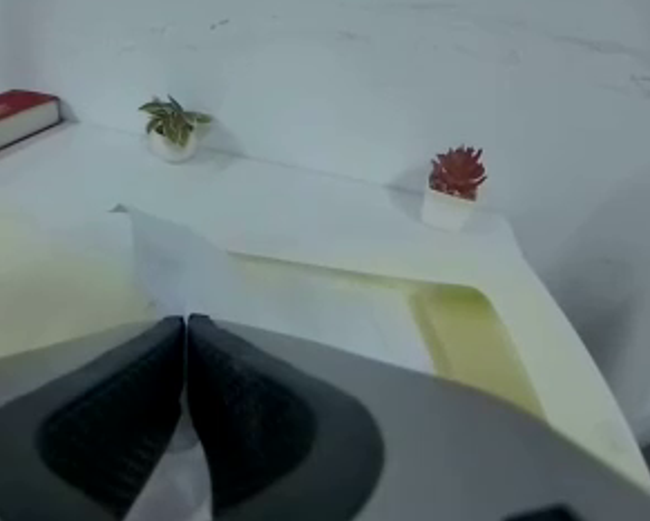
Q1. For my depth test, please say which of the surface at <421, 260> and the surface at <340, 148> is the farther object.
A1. the surface at <340, 148>

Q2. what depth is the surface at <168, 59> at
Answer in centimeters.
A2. 34.5 cm

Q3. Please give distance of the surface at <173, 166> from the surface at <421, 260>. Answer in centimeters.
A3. 30.5 cm

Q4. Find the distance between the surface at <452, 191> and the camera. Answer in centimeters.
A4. 34.9 cm

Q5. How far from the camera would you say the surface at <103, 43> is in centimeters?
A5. 33.3 cm

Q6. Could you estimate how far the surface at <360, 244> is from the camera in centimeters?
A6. 34.7 cm

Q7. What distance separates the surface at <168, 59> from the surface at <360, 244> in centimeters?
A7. 32.8 cm

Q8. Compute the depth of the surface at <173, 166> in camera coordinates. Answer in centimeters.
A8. 38.6 cm

